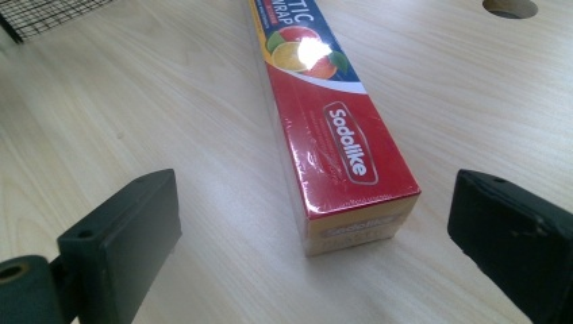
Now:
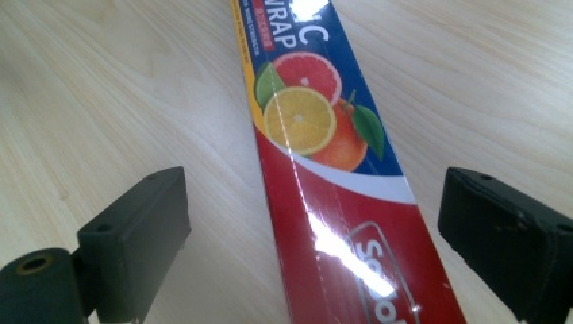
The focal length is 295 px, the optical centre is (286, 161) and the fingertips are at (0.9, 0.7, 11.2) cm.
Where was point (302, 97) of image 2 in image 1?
[295, 46]
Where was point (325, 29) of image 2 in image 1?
[311, 15]
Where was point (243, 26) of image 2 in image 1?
[258, 15]
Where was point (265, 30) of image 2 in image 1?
[272, 15]
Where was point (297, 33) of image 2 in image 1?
[293, 17]
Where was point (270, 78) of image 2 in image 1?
[276, 38]
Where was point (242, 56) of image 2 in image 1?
[257, 30]
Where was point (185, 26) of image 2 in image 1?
[212, 36]
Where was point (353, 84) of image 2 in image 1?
[329, 41]
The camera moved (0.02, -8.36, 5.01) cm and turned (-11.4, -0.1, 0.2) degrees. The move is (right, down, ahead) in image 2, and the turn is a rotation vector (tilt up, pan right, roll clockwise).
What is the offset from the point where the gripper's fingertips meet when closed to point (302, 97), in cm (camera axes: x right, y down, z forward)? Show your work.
Same point in image 1: (295, 46)
Lens distortion: small
Corrected for the turn = (295, 46) rotated by (11.4, 0.1, -0.2) degrees = (296, -28)
Shift in y = -28 - 97 = -125 px
Pixels from centre = -28 - 161 = -189 px
Depth = (focal length × move down - pixels from centre × move ahead) / shift = (295 × (-8.36) - (-189) × 5.01) / (-125) = (-2466.2 - (-946.89)) / (-125) = -1519.31 / (-125) = 12.2 cm
Right of the camera = (x - centre x) × depth / focal length = (302 - 286) × 12.2 / 295 = 0.7 cm
Down from the camera = (y - centre y) × depth / focal length = (97 - 161) × 12.2 / 295 = -2.6 cm
From the fingertips = (right, down, depth) - fingertips = (0.7, -2.6, 12.2) - (0.9, 0.7, 11.2) = (-0.2, -3.3, 1.0) cm
Between the fingers? no
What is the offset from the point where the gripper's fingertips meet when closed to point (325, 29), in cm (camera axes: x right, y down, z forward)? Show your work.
Same point in image 1: (311, 15)
Lens distortion: small
Corrected for the turn = (311, 15) rotated by (11.4, 0.1, -0.2) degrees = (314, -67)
Shift in y = -67 - 29 = -96 px
Pixels from centre = -67 - 161 = -228 px
Depth = (focal length × move down - pixels from centre × move ahead) / shift = (295 × (-8.36) - (-228) × 5.01) / (-96) = (-2466.2 - (-1142.28)) / (-96) = -1323.92 / (-96) = 13.8 cm
Right of the camera = (x - centre x) × depth / focal length = (325 - 286) × 13.8 / 295 = 1.8 cm
Down from the camera = (y - centre y) × depth / focal length = (29 - 161) × 13.8 / 295 = -6.2 cm
From the fingertips = (right, down, depth) - fingertips = (1.8, -6.2, 13.8) - (0.9, 0.7, 11.2) = (0.9, -6.9, 2.6) cm
Between the fingers? no
